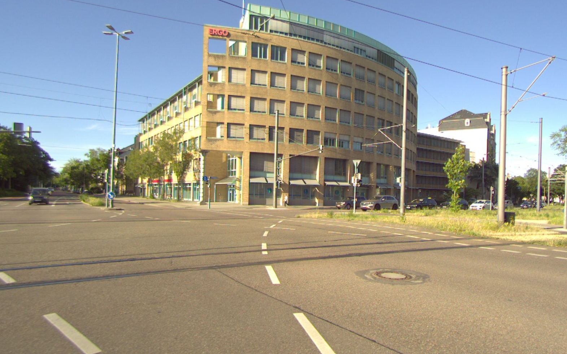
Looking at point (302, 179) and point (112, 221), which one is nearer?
point (112, 221)

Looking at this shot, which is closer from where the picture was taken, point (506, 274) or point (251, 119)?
point (506, 274)

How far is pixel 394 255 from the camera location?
8477mm

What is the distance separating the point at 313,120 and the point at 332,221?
34.5m

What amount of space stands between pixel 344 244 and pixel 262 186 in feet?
127

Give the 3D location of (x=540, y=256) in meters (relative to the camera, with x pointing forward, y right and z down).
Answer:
(8.72, 6.45, 1.93)

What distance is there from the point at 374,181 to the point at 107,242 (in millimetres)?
52427

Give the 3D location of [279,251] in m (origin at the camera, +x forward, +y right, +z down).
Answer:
(8.49, -0.10, 1.72)

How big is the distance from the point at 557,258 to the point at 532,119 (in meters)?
42.9

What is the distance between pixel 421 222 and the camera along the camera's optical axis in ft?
54.0

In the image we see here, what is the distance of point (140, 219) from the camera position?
16.7 meters

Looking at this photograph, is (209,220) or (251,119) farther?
(251,119)

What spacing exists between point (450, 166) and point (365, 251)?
24.2 meters

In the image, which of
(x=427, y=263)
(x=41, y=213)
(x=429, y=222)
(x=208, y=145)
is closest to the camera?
(x=427, y=263)

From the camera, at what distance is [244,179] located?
47050mm

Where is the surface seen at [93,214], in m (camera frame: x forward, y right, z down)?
(19.66, -10.41, 1.98)

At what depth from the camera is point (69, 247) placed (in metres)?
8.27

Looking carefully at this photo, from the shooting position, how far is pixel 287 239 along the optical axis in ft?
35.0

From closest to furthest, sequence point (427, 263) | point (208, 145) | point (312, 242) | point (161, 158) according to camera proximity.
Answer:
point (427, 263), point (312, 242), point (208, 145), point (161, 158)

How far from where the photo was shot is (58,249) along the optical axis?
7.82m

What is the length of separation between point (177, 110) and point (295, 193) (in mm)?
33727

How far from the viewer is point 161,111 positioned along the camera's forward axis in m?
79.9

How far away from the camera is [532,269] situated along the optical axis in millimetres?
7018
